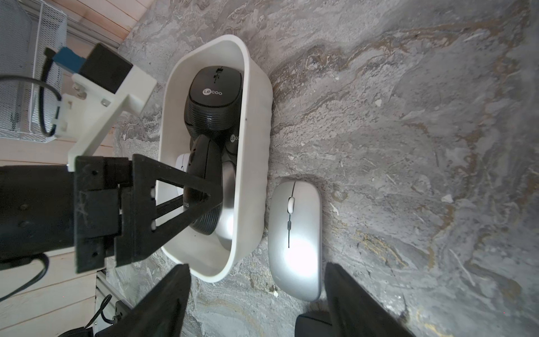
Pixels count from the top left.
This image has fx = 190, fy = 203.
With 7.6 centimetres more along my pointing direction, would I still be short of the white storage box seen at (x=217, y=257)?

yes

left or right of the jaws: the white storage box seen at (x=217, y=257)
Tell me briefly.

Going by the photo, left.

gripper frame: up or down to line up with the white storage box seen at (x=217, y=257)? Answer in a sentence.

You'd move down.

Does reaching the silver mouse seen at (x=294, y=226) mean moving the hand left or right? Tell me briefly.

Right, as far as I can tell.

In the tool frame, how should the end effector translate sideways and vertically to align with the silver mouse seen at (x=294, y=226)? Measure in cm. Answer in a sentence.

Move the gripper 3.4 centimetres to the right and 4.4 centimetres down.

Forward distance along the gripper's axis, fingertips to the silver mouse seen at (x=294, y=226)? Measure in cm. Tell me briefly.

Looks like 7.8 centimetres.

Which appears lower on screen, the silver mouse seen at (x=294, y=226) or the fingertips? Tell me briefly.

The fingertips are lower in the photo.

